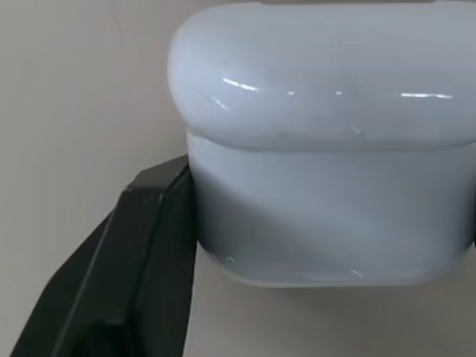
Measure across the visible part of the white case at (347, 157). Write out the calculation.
Physical size ≈ 4.5 cm
Edge pixels: (345, 4), (349, 286)
Size in the image = sqrt((349 - 345)^2 + (286 - 4)^2) = 282 px
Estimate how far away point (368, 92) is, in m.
0.07
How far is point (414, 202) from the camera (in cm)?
8.3
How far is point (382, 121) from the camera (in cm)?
7.2
